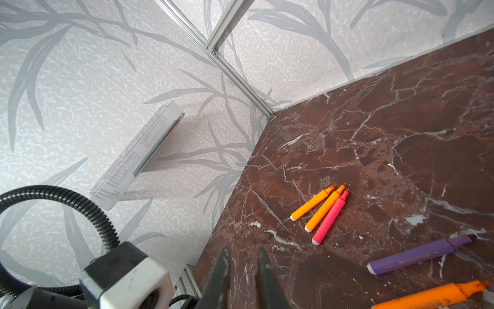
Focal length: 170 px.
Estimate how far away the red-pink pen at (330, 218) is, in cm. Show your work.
Real size ≈ 12.3 cm
Opposite edges: (314, 244), (349, 189)
Size in pixels = √((349 − 314)² + (244 − 189)²) = 65 px
Depth = focal length × real size ÷ size in pixels = 170 × 12.3 ÷ 65 = 32.2 cm
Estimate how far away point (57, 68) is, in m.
0.51
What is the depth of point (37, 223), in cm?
48.2
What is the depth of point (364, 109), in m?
0.44
